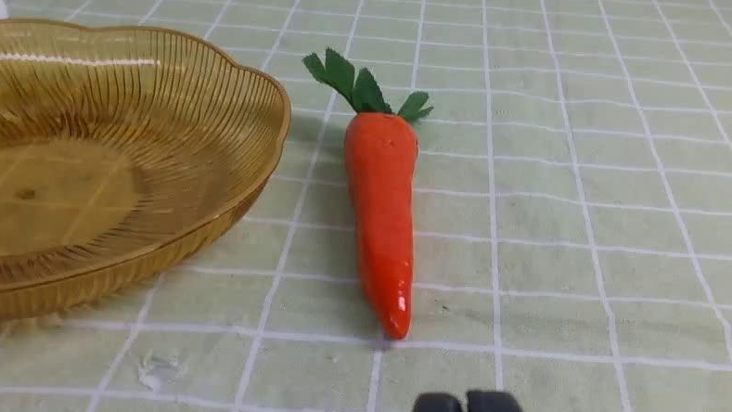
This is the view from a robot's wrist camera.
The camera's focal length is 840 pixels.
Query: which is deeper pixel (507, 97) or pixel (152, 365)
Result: Pixel (507, 97).
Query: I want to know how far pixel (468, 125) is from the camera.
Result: About 50.0 cm.
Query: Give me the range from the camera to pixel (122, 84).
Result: About 49.0 cm.
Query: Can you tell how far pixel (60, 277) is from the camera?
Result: About 31.7 cm.
